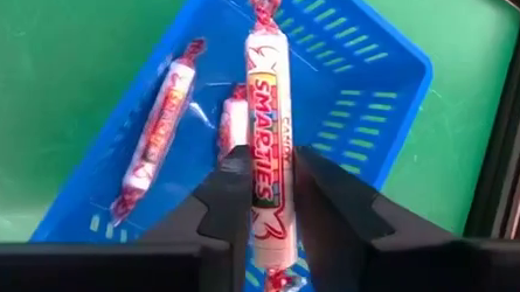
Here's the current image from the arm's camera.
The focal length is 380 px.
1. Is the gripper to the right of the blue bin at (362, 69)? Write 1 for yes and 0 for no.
0
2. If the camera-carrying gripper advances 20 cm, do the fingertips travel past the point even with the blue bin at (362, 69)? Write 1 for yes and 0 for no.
1
